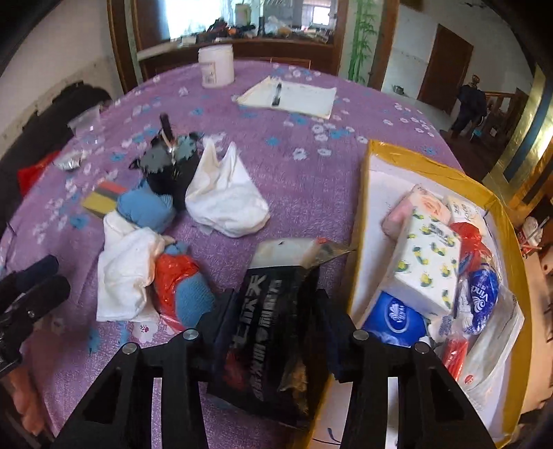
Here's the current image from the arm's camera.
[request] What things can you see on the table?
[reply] There is a dark printed packet, several bunched white, blue and red cloth items, a white tub, a light-coloured sheet with a dark object on it, and a tray of assorted packages.
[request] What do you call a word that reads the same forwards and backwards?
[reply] A palindrome
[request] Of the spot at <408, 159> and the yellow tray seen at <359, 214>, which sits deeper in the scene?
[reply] The spot at <408, 159>
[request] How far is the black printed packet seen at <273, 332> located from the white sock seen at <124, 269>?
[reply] About 4.2 inches
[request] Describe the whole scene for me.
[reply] A black gripper reaches in from the bottom of the view over a table with a purple patterned cover. Loose soft items and a packet lie on the table beside a filled tray. The background shows an indoor room with a wooden cabinet, a doorway and a person in dark clothes at the far right.
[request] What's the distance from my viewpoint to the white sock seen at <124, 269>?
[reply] About 4.6 inches
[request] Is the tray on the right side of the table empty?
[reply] No, it is filled with assorted items.
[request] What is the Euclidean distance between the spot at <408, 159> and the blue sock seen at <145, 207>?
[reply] About 11.1 inches
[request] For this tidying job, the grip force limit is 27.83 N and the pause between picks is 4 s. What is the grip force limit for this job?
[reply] The grip force limit is 27.83 N.
